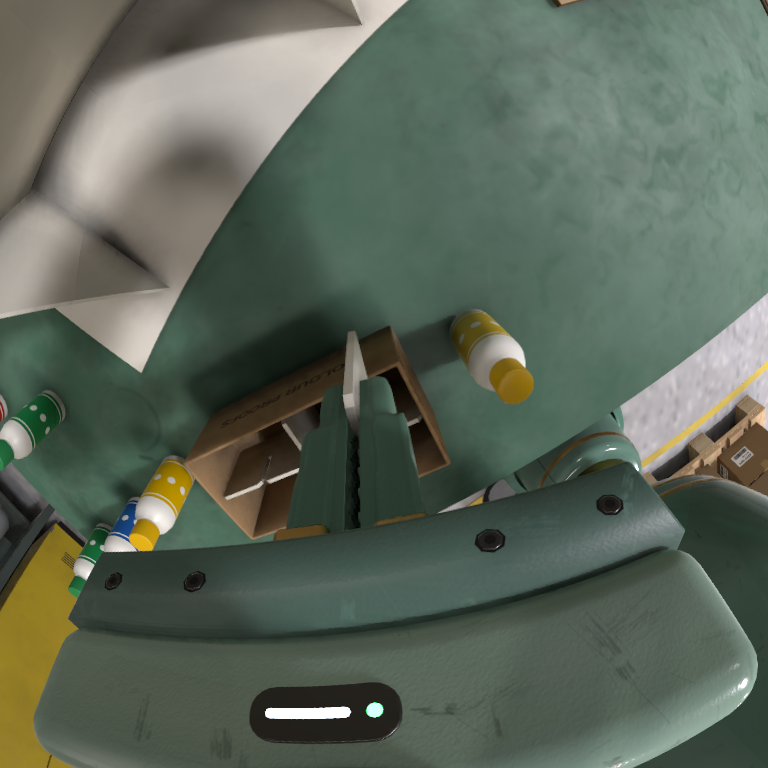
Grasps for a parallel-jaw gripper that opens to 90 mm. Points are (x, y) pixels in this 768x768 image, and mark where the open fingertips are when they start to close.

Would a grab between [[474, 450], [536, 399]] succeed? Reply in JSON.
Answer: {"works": false, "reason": "misses"}

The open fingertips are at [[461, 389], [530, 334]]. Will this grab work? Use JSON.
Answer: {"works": true}

